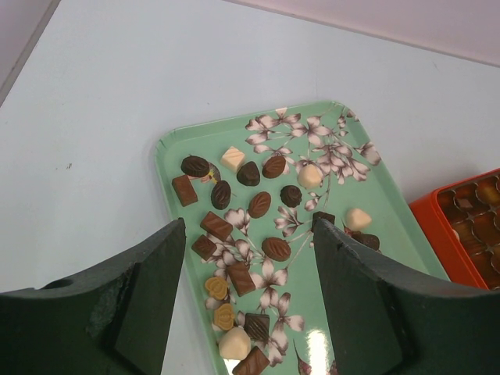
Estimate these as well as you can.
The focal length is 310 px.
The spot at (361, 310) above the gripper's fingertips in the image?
no
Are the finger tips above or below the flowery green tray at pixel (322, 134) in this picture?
below
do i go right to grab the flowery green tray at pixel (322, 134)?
yes
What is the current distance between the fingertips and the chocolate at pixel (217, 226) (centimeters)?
approximately 21.3 cm
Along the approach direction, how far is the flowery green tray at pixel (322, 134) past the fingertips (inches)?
approximately 10.8 in
